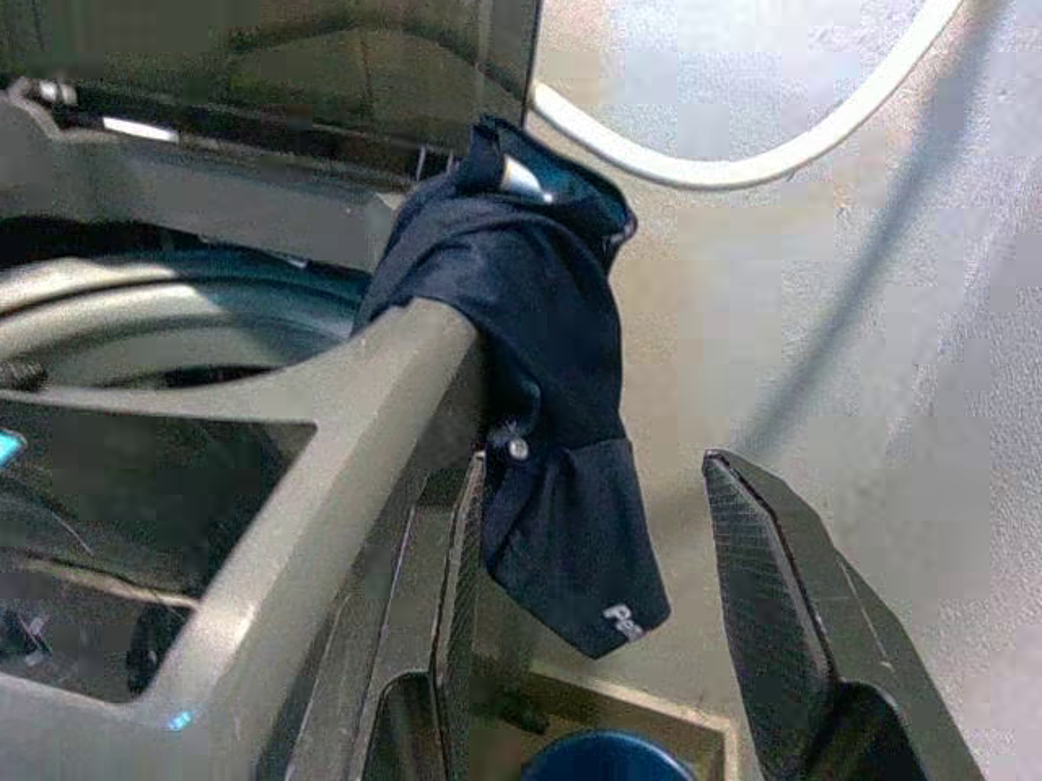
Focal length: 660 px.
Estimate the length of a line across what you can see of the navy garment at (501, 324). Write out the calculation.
True size ≈ 30.2 cm
Opposite edges: (483, 121), (526, 607)
Size in pixels = sqrt((526 - 483)^2 + (607 - 121)^2) = 488 px
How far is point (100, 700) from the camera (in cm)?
18.0
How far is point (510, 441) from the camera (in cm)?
35.7
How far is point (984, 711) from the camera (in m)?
0.385
